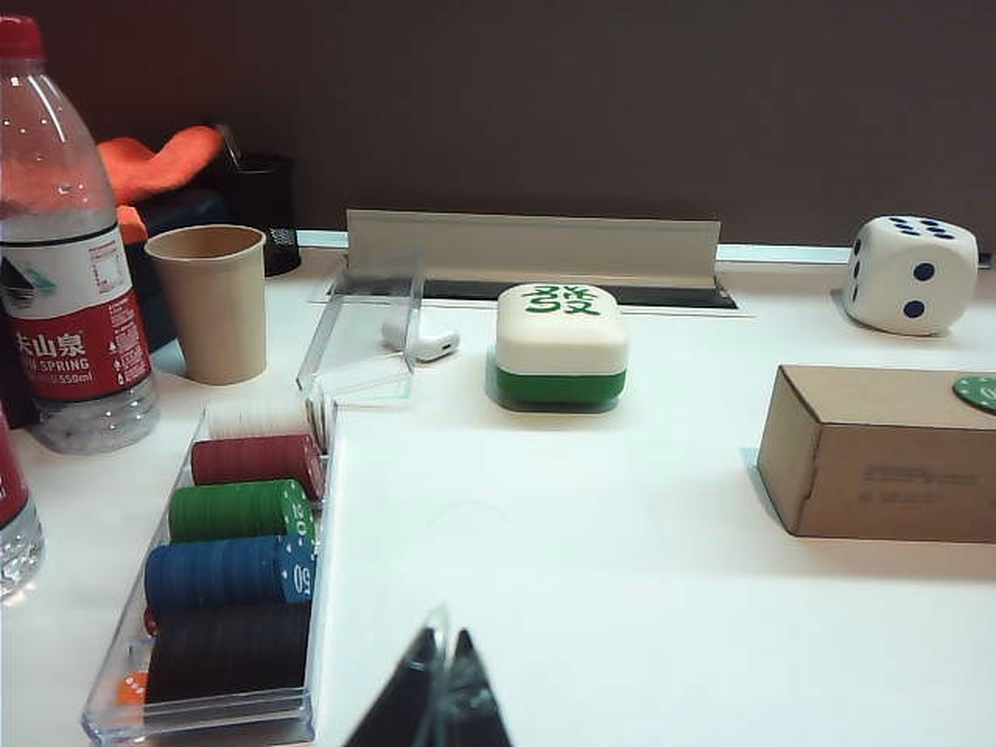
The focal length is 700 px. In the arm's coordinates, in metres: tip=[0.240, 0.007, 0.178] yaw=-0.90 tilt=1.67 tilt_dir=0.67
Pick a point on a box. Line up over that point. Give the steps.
Box: at (873, 452)
Spot straight below the gripper: below the picture
Error right in the picture ~ 0.180 m
Error up in the picture ~ 0.229 m
Picture right, in the arm's axes = (cos(yaw), sin(yaw)) = (cos(-0.90), sin(-0.90)) = (0.622, -0.783)
Picture up, in the arm's axes = (-sin(yaw), cos(yaw)) = (0.783, 0.622)
Move = error right * picture right + error up * picture up = 0.180 * (0.622, -0.783) + 0.229 * (0.783, 0.622) = (0.291, 0.001) m
Goal = tip + move = (0.240, 0.007) + (0.291, 0.001) = (0.531, 0.008) m
Length of the move = sqrt(0.291**2 + 0.001**2) = 0.291 m
Lined up to begin with (within 0.02 m)? 0.291 >= 0.02, so no
